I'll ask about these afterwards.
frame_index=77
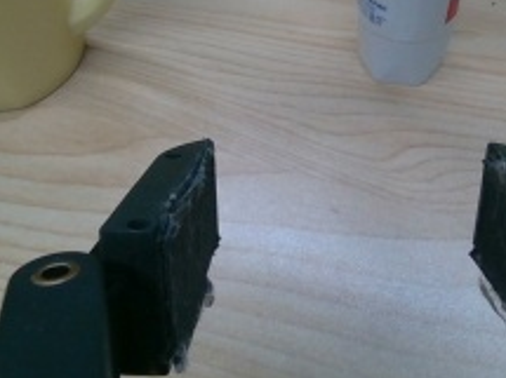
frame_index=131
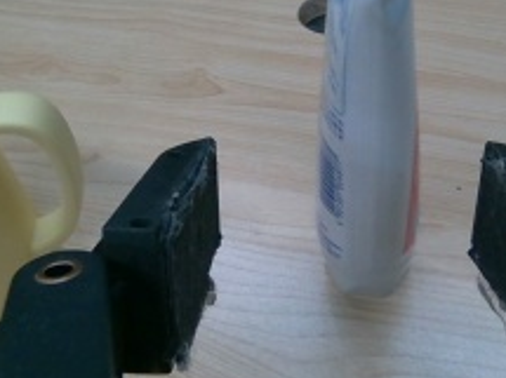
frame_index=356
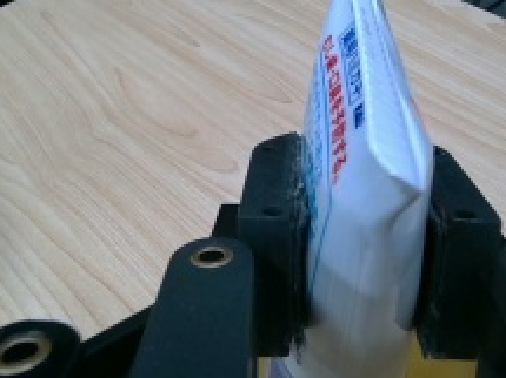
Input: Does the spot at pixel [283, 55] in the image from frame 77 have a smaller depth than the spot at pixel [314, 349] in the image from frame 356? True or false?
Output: False.
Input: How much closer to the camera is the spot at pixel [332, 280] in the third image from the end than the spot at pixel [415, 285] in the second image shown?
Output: 4.0 cm.
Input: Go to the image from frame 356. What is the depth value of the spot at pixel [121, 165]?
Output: 32.4 cm.
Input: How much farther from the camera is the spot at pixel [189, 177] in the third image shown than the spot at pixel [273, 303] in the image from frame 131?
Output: 10.0 cm.
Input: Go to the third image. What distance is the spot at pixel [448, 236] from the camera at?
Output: 7.3 cm.
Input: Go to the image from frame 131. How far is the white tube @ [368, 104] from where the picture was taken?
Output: 13.4 cm.
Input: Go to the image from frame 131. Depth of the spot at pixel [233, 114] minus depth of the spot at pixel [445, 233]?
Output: 6.7 cm.
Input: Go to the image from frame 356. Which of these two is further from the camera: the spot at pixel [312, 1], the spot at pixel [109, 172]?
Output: The spot at pixel [312, 1].
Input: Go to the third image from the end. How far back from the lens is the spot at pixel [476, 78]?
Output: 20.0 cm.
